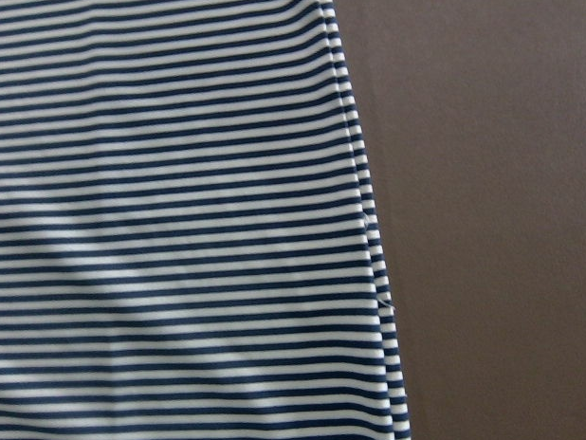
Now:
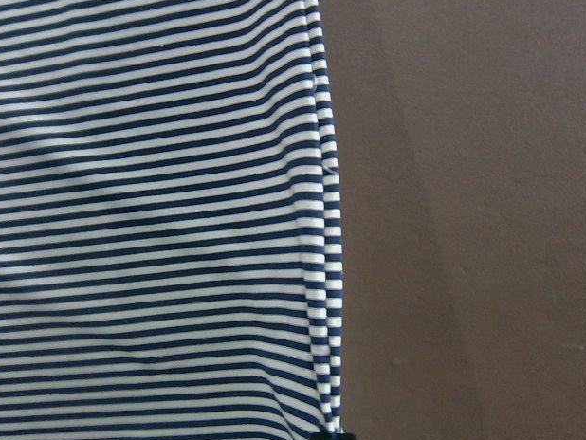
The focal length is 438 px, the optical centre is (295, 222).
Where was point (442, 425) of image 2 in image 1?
out of view
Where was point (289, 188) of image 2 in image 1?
[312, 316]
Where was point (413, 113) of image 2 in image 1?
[444, 246]
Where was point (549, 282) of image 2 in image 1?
[583, 436]
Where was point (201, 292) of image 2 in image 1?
[209, 420]
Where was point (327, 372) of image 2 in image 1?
out of view
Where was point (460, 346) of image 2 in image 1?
out of view
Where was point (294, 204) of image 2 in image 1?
[316, 335]
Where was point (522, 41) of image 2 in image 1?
[558, 182]
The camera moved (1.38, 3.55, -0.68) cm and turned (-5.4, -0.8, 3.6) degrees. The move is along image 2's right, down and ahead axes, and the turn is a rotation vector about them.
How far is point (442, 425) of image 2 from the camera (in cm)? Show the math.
Match in image 1: out of view, so can't triangulate
Depth ≈ 18.9 cm
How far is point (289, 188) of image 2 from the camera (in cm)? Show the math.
Match in image 1: (312, 316)
Lens distortion: small
With the camera's turn undone = (312, 316) rotated by (5.4, 0.8, -3.6) degrees = (322, 272)
Parallax in y = 272 - 188 = 84 px
Pixels from centre = 272 - 222 = 50 px
Depth = (focal length * move down - pixels from centre * move ahead) / parallax = (438 * 3.55 - 50 * (-0.68)) / 84 = (1554.9 - (-34)) / 84 = 1588.9 / 84 = 18.9 cm
